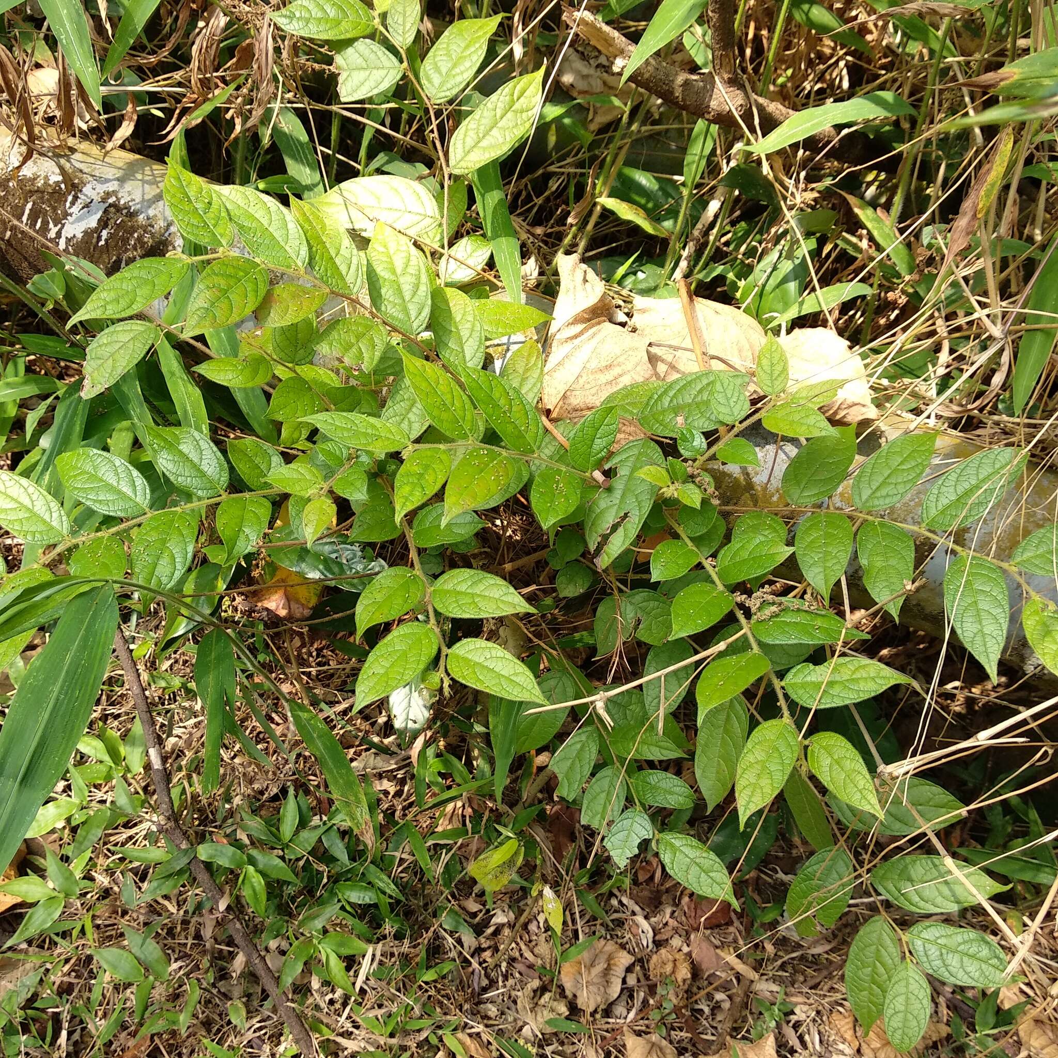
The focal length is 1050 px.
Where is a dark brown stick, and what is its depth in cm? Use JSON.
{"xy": [715, 92], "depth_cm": 88.6}
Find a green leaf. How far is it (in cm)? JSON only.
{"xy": [830, 118], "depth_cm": 84.3}
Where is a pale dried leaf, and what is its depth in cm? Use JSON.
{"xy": [596, 975], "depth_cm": 93.3}
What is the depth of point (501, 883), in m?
0.916
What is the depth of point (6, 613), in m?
0.696
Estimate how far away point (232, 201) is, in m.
0.677
